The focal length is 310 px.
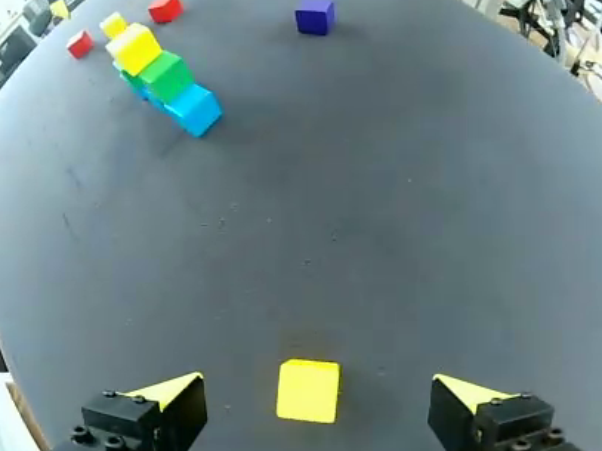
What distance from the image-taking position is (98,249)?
0.226m

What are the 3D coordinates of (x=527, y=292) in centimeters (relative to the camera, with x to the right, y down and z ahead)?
(15.7, 4.1, 17.1)

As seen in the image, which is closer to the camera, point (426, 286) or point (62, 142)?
point (426, 286)

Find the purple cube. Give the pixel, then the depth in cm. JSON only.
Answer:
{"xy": [315, 15], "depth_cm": 25.0}

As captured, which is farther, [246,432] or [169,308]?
[169,308]

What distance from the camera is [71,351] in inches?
7.87

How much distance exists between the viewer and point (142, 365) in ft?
0.622

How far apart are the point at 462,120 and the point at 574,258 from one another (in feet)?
0.472

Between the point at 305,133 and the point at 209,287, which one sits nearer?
the point at 209,287

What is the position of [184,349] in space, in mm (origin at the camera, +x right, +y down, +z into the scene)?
(-81, 83, 190)

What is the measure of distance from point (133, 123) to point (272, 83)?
14.1cm

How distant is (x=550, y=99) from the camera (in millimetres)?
221

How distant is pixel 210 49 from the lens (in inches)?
11.25

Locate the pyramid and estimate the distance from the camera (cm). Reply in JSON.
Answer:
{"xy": [161, 73], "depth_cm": 19.7}

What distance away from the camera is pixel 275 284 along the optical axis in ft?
0.646

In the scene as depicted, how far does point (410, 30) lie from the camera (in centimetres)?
26.4

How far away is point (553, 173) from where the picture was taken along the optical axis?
196 mm

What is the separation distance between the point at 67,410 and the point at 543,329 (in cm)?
39.6

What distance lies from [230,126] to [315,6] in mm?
149
